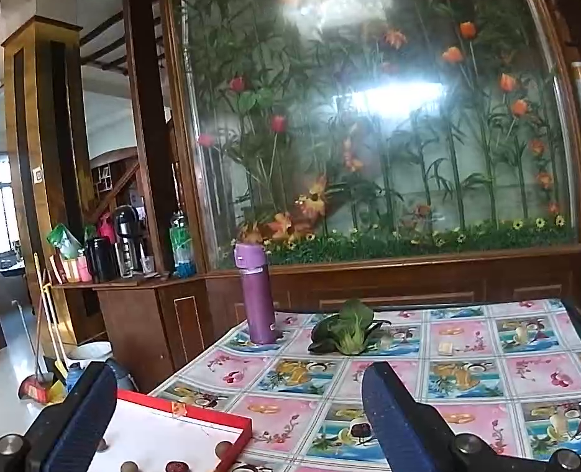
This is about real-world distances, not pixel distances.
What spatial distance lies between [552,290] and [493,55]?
101.9cm

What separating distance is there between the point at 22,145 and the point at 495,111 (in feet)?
8.870

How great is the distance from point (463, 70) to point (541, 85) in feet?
1.250

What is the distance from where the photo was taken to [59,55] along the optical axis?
2073 millimetres

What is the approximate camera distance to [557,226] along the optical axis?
1366 millimetres

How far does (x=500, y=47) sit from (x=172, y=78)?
1.562 metres

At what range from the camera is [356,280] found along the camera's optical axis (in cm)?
157.7

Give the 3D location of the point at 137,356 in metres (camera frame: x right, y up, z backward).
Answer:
(-0.800, -0.638, -1.839)

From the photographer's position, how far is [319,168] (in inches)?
65.63

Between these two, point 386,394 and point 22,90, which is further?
point 22,90

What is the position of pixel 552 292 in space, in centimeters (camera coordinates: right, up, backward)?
(111.6, -20.8, -133.0)

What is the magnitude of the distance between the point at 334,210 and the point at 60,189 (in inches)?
66.39

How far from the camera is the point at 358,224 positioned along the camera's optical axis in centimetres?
167.6

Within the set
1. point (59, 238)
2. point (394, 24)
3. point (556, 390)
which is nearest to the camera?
point (556, 390)

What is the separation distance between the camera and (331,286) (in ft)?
5.283

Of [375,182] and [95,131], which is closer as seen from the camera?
[375,182]

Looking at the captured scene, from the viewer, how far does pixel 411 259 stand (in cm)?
154.6

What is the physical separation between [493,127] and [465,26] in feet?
1.518

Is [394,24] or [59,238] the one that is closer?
[394,24]

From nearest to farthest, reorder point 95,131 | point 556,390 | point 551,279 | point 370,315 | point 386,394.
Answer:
point 386,394 < point 556,390 < point 370,315 < point 551,279 < point 95,131

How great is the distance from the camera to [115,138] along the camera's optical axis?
5653mm

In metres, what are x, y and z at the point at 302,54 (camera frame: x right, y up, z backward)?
(0.076, 0.825, -1.605)

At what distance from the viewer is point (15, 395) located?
78.07 inches
